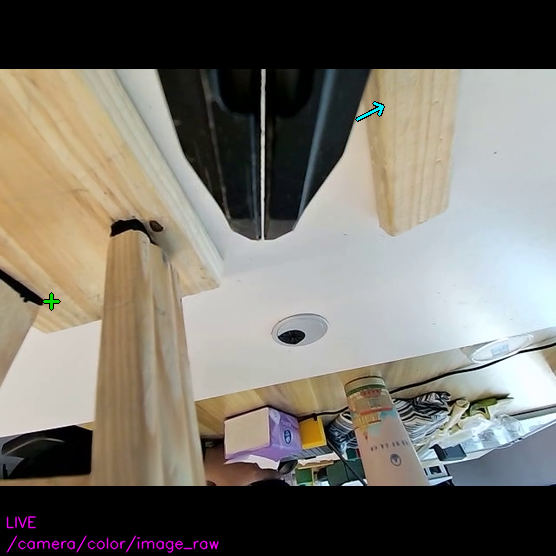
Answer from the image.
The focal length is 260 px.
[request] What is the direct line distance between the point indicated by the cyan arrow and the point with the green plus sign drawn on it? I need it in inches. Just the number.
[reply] 8.7
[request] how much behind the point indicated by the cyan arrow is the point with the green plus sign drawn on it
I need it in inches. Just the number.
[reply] 2.0
